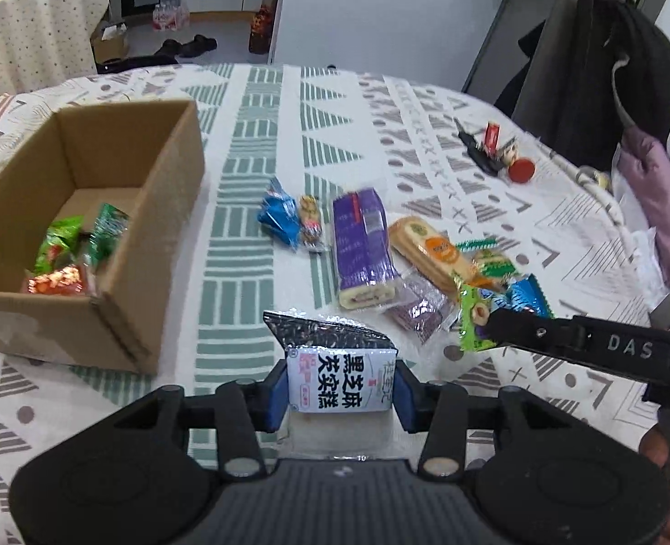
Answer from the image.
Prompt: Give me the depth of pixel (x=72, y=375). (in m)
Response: 0.18 meters

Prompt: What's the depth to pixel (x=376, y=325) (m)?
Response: 0.26 meters

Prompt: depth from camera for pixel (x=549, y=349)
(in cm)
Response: 14 centimeters

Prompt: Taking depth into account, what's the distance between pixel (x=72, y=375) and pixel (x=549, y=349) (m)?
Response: 0.30 meters

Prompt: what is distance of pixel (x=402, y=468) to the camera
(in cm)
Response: 6 centimeters

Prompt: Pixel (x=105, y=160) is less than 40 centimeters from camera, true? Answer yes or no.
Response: yes

